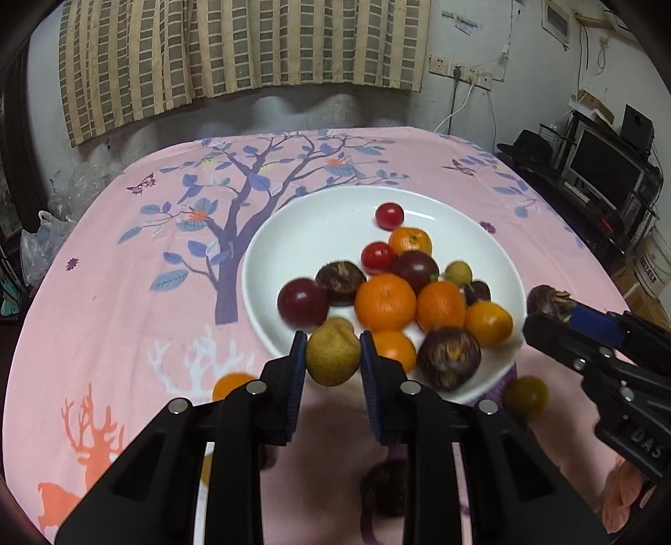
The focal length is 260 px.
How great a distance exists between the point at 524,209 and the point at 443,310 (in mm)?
339

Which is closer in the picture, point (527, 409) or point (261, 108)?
point (527, 409)

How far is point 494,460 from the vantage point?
0.04m

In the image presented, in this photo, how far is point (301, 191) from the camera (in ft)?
1.11

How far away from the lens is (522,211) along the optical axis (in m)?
0.34

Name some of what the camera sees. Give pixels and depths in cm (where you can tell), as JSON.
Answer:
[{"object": "small yellow-green fruit", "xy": [331, 362], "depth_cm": 10.6}, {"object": "dark fruit", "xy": [384, 491], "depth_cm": 10.7}, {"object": "dark water chestnut", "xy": [546, 299]}, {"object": "orange fruit", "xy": [230, 385]}, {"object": "white plate", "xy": [292, 234], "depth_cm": 25.7}, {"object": "monitor", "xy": [603, 168]}]

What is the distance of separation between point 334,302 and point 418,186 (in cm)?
27.1

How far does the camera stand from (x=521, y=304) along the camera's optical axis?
0.600 ft

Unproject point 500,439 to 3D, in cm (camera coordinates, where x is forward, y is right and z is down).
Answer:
(4.8, 4.5, 4.4)

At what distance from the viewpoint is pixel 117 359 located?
0.16m

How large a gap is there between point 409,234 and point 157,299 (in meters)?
0.25

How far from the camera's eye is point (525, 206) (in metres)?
0.35

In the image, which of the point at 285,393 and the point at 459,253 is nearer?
the point at 285,393

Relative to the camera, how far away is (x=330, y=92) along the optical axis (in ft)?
2.58

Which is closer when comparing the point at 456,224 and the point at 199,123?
the point at 456,224

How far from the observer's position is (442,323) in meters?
0.17

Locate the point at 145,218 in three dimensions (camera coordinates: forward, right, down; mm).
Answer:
(297, -271, -84)

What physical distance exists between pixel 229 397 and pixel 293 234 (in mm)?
203
